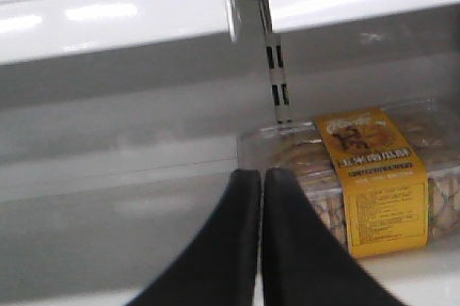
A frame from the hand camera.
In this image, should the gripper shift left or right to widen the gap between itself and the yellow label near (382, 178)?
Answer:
left
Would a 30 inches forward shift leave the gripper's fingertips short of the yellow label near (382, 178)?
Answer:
no
